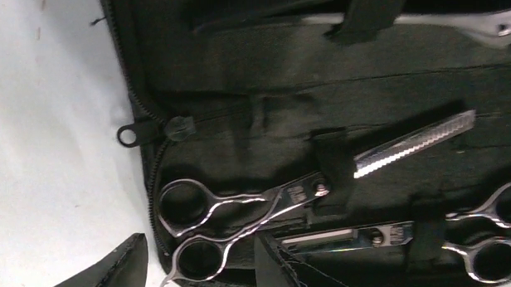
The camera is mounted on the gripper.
Which way is the scissors at pixel 509,215, left or right of the gripper jaws?
Right
What's the forward offset of the scissors at pixel 509,215 from the fingertips along the tool axis?
Approx. 2.2 cm
